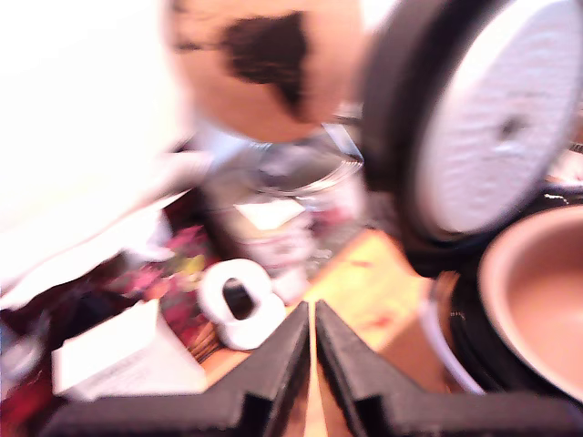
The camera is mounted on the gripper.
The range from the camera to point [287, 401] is 88 mm.
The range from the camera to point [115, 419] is 55 mm.
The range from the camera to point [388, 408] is 56 mm.
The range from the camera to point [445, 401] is 56 mm.
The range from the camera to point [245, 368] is 90 mm.
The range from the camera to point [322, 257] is 593 mm.
